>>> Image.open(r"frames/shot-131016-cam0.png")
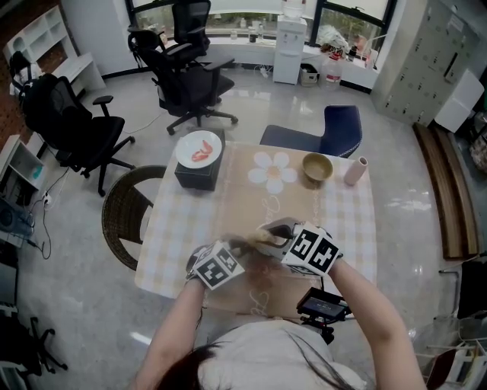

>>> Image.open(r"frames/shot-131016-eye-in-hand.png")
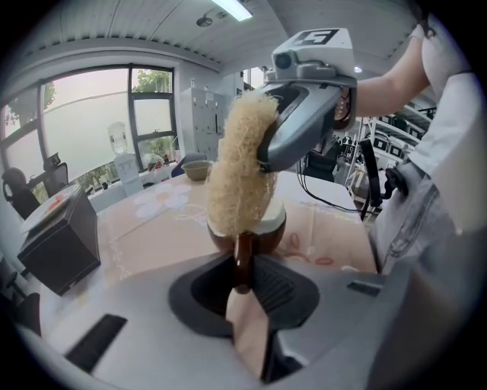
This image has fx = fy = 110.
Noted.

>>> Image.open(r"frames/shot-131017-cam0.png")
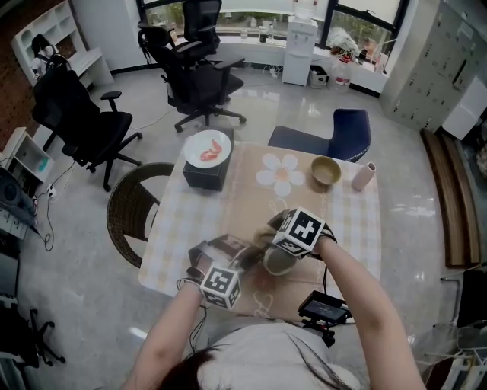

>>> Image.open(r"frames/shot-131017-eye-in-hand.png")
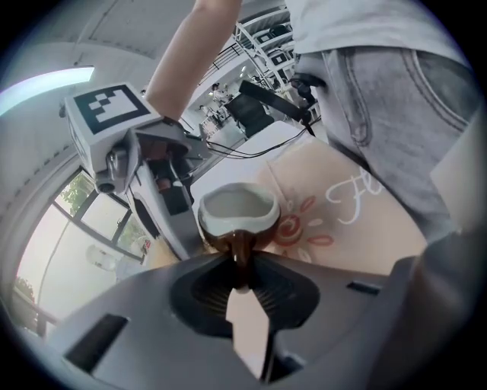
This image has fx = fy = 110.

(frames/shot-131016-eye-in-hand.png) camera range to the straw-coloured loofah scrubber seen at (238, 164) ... 7.5 cm
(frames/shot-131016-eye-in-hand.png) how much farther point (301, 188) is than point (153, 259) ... 20.0 cm
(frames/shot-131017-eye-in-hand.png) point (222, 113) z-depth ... 327.2 cm
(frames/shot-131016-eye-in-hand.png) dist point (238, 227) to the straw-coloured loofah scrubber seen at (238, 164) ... 5.0 cm
